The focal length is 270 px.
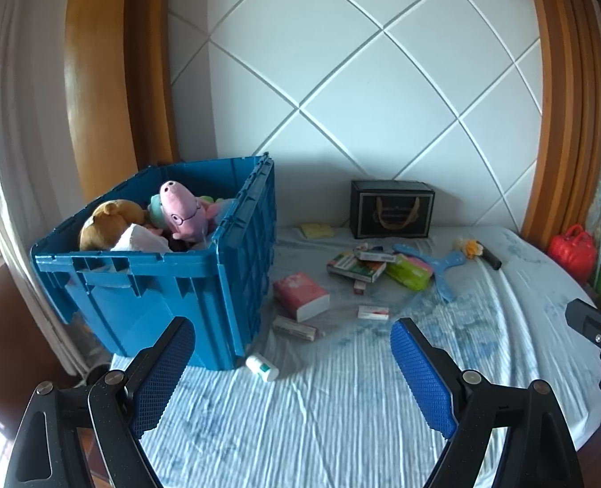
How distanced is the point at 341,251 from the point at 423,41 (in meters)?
0.802

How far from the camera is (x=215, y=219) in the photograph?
0.489 m

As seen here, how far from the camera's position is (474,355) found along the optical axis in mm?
471

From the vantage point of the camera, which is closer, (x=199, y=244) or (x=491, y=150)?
(x=199, y=244)

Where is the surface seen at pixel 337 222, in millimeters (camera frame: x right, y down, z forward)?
(138, -79, 1030)

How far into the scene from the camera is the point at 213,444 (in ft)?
1.141

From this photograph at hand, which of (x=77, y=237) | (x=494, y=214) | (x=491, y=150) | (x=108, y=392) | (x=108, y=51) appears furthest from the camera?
(x=494, y=214)

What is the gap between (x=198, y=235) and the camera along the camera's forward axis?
1.526 ft

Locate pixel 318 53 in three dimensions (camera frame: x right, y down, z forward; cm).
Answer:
(6.2, -62.1, 73.9)

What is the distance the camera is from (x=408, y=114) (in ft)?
2.719

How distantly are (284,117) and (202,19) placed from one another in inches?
19.01

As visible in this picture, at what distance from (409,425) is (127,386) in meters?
0.465

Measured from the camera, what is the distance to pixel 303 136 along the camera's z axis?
88.3 cm

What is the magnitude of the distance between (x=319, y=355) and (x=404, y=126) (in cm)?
78.5

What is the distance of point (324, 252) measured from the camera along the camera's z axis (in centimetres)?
86.1

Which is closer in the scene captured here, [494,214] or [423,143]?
[423,143]

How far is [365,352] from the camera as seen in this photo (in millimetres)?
519

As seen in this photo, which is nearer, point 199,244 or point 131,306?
point 131,306

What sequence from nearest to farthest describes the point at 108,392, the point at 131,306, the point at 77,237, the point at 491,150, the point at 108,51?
the point at 108,392 < the point at 131,306 < the point at 77,237 < the point at 108,51 < the point at 491,150

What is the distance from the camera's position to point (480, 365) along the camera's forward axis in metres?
0.444

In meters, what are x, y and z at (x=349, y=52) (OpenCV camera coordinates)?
(0.163, -0.626, 0.734)

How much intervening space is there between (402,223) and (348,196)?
0.221 metres

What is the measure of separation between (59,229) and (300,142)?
763mm
